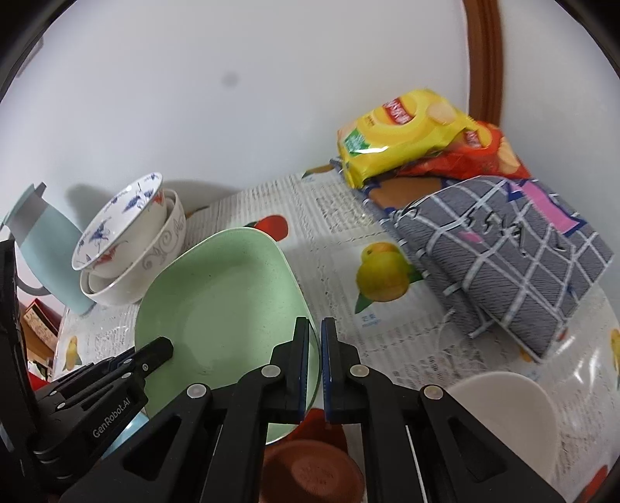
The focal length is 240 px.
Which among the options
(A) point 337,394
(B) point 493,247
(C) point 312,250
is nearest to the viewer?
(A) point 337,394

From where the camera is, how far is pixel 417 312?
0.19m

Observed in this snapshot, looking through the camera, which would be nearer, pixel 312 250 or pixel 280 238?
pixel 312 250

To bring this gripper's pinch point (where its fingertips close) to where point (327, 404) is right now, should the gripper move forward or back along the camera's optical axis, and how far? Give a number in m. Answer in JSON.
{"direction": "back", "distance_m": 0.063}

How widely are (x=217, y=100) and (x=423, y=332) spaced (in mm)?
384

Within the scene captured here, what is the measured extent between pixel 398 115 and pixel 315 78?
0.466 ft

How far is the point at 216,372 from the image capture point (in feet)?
0.43

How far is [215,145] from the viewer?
31.3cm

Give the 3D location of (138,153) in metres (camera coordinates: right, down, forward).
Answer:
(-0.278, -0.175, 0.272)

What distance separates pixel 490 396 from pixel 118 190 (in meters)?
0.53

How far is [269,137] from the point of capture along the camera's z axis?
0.33 m

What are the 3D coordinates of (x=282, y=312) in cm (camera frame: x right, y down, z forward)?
(-1.9, 2.8, 13.9)

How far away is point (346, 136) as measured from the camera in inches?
11.11

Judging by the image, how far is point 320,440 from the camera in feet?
0.45

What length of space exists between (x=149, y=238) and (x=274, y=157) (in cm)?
22.9

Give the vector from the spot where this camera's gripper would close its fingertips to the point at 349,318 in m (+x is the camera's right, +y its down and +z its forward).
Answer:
(0.029, 0.010, 0.073)

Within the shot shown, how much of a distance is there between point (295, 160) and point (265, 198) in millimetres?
89

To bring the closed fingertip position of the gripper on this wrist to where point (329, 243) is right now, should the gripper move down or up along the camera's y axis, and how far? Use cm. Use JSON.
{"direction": "up", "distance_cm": 5.9}

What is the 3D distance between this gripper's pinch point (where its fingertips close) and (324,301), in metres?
0.09

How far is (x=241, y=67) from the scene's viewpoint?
24.0cm

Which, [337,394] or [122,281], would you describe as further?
[122,281]

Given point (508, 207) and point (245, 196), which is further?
point (245, 196)

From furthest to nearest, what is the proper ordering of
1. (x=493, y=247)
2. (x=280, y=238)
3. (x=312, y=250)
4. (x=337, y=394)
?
(x=280, y=238) → (x=312, y=250) → (x=493, y=247) → (x=337, y=394)

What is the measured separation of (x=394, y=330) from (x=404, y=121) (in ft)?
0.79

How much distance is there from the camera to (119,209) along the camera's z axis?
28.4 cm

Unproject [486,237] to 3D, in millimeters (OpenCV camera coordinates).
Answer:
(162, -25, 183)

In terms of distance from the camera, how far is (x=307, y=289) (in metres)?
0.23
